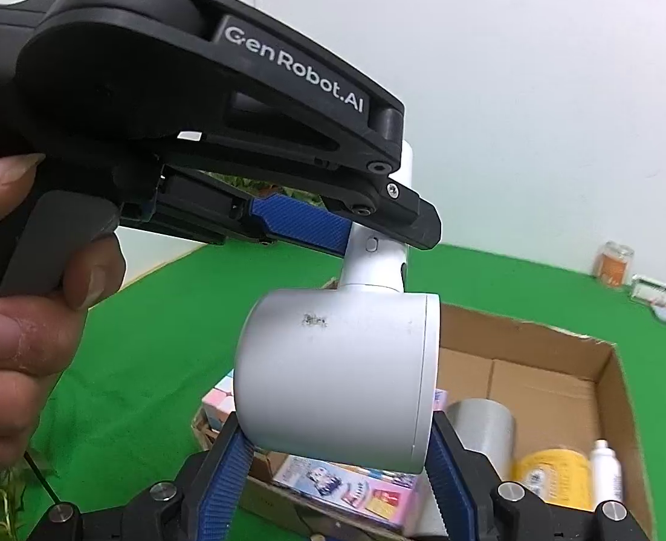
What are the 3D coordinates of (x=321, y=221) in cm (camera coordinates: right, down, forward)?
(-0.5, -2.0, 15.4)

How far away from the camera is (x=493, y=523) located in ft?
0.20

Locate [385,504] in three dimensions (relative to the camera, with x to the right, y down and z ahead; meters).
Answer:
(0.040, 0.173, 0.235)

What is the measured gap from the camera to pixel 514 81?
0.68m

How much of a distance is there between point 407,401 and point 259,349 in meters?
0.04

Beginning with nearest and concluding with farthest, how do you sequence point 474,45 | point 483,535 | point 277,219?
point 483,535, point 277,219, point 474,45

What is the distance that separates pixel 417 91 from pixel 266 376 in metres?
0.87

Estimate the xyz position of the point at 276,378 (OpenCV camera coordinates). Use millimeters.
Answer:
(-16, 30, 99)

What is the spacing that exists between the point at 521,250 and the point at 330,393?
87.9 centimetres

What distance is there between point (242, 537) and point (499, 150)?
85.6cm

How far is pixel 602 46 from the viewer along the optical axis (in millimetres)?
524

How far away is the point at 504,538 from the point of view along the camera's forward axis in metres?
0.06

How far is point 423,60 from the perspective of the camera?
0.76 meters

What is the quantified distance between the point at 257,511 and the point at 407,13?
96.3 centimetres

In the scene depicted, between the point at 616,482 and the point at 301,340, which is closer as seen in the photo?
the point at 301,340

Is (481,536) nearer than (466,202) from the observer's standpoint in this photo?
Yes

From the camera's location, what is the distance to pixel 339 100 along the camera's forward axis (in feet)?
0.22

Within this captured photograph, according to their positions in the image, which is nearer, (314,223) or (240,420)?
(240,420)

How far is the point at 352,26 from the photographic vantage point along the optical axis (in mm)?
793

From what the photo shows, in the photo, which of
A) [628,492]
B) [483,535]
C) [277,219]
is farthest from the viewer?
[628,492]

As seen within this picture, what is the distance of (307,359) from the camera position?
0.324ft

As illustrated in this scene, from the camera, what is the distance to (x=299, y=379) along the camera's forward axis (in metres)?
0.10
